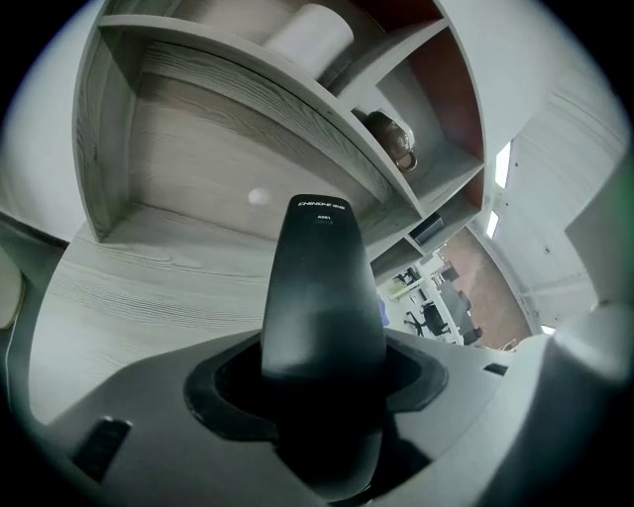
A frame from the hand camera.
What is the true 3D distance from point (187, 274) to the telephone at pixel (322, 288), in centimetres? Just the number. 28.7
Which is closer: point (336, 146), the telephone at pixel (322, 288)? telephone at pixel (322, 288)
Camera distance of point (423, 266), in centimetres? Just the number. 216.7
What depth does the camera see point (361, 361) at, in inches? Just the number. 2.7
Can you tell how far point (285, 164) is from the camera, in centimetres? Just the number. 28.5
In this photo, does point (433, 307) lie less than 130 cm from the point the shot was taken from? No.
